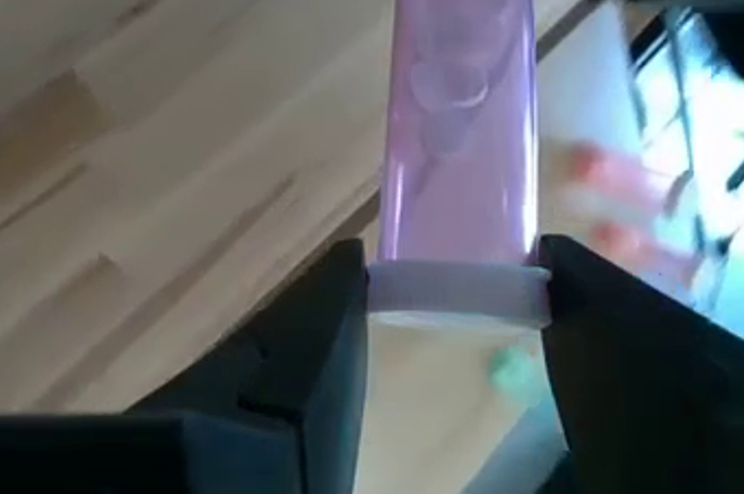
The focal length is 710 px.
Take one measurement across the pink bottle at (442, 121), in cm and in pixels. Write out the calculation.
Physical size ≈ 2.3 cm
Edge pixels: (388, 121), (532, 121)
Apparent size = 532 - 388 = 144 px
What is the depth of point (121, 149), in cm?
37.1
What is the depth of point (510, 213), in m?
0.103
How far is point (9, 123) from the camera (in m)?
0.332
